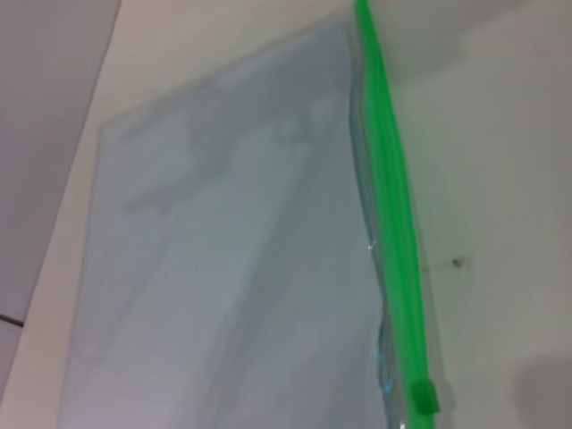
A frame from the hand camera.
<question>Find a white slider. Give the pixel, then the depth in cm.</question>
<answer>Not in this picture.</answer>
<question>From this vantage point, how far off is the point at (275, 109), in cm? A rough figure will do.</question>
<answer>36</answer>
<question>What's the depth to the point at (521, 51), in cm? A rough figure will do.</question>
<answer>29</answer>
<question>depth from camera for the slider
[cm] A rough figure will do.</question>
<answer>23</answer>
